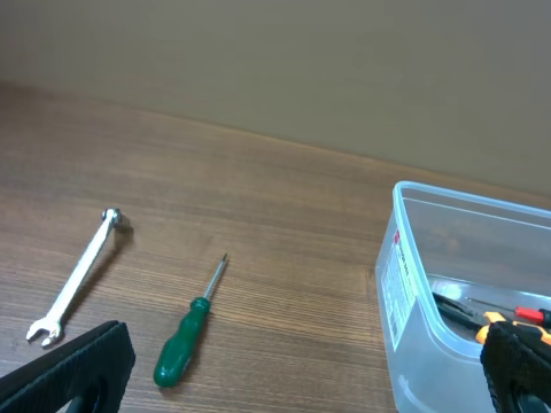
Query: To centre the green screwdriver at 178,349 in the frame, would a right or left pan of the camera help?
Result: left
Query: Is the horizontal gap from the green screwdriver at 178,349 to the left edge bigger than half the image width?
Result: no
